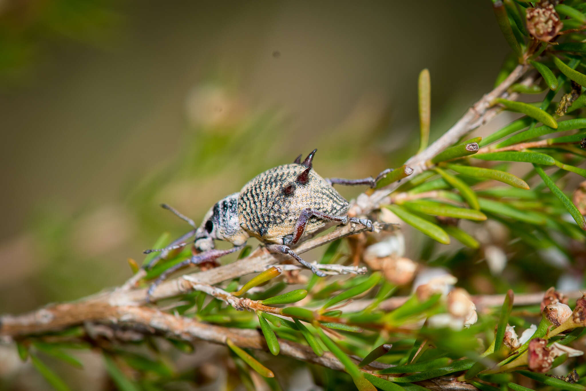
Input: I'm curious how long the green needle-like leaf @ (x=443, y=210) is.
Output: 0.010m
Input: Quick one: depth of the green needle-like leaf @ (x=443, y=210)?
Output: 0.051m
